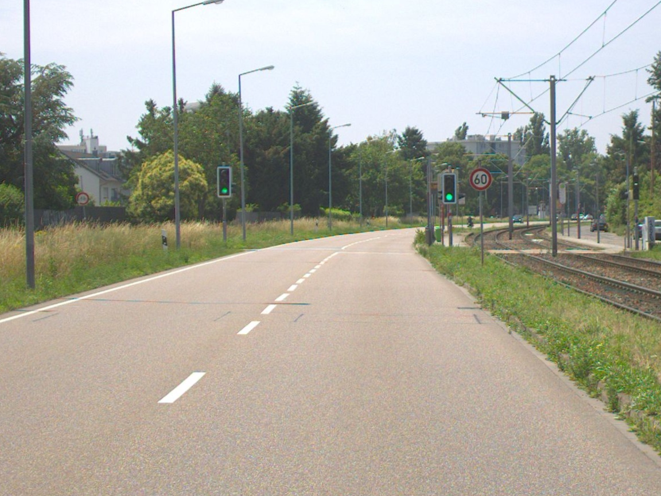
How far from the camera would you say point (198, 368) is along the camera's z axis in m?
19.5

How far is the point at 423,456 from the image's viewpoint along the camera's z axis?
41.0ft

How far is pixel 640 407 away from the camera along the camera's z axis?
14935mm

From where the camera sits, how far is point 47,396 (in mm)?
16544

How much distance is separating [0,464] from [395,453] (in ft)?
8.26

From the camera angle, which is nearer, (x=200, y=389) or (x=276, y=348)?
(x=200, y=389)

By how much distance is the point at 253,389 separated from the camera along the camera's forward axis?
17.2 metres

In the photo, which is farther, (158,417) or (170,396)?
(170,396)

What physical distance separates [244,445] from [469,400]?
378cm

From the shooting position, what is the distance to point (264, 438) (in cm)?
1362

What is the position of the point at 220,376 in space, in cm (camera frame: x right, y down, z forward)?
(-104, 121, 1869)

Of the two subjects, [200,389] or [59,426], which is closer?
[59,426]

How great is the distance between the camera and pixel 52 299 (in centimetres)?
3294

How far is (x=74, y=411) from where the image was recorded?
1530cm

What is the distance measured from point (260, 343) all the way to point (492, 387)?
6.21m

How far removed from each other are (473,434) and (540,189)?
3738cm

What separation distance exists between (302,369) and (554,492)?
870 centimetres

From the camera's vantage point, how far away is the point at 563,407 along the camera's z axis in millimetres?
15841

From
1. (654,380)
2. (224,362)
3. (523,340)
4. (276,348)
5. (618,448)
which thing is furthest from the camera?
(523,340)

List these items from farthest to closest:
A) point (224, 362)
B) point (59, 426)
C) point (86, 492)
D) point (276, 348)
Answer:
point (276, 348) → point (224, 362) → point (59, 426) → point (86, 492)

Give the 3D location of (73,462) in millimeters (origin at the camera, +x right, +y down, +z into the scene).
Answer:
(-1576, 1305, 12124)

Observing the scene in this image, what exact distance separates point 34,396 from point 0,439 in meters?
3.03

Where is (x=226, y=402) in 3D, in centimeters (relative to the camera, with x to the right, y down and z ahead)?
(-84, 125, 1603)
